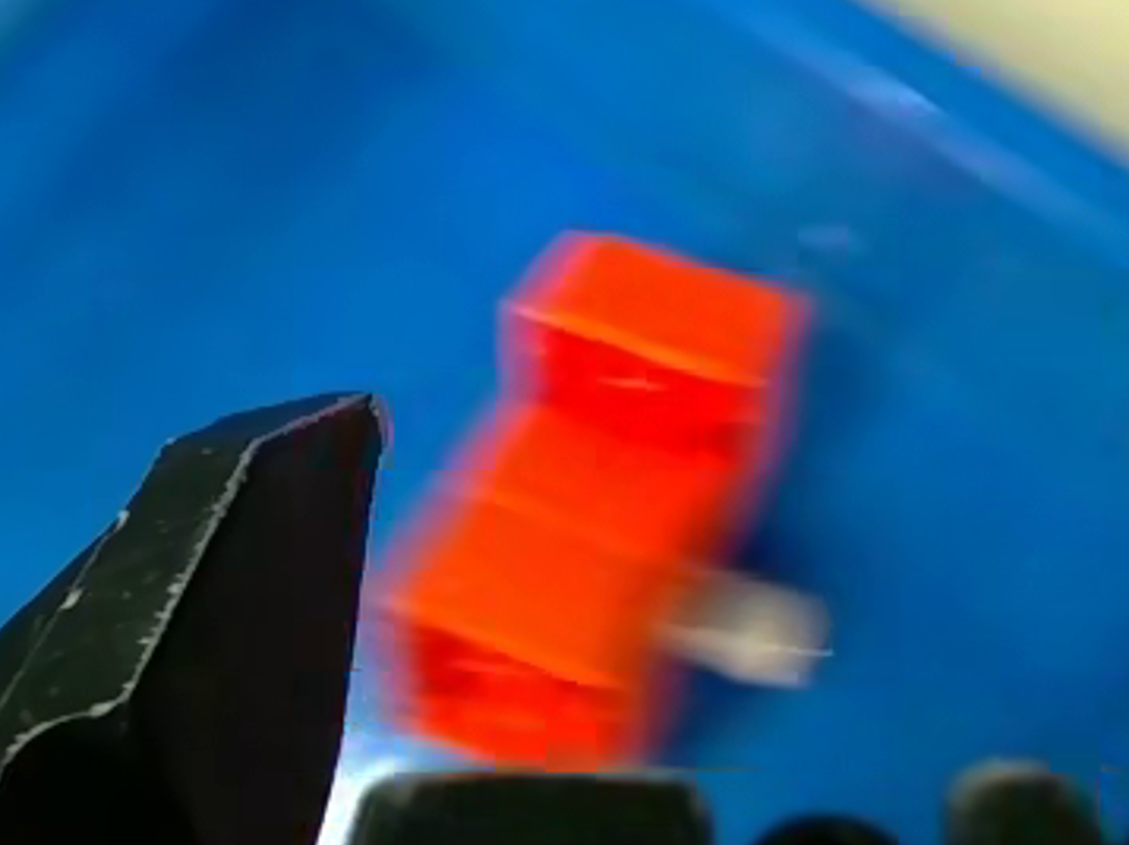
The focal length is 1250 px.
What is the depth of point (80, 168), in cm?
21.1
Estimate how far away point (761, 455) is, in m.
0.184
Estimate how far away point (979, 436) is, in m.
0.181
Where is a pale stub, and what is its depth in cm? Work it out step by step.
Pixel: (755, 635)
Endpoints: (734, 678), (765, 585)
Size in pixels = √((765 − 734)² + (678 − 585)²) = 98 px
True size ≈ 1.3 cm
Depth = focal length × true size / size in pixels = 1250 × 1.3 / 98 = 16.6 cm
